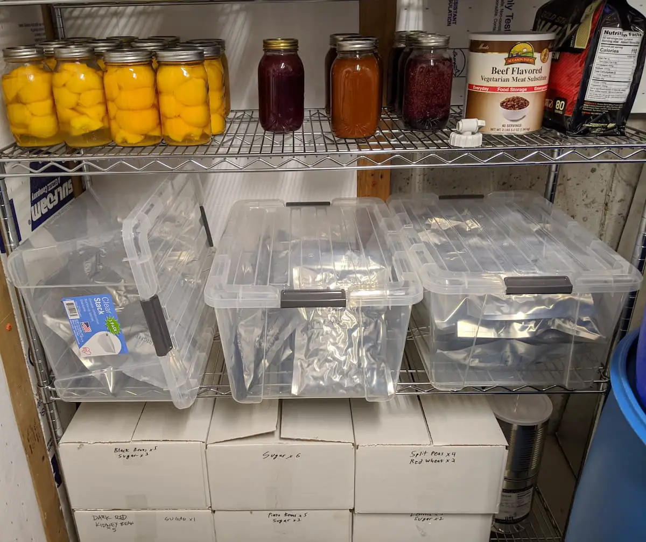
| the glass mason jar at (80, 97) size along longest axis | 0.18 m |
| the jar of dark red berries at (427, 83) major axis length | 0.18 m |
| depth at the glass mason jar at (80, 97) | 1.44 m |
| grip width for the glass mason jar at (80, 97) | 0.09 m |
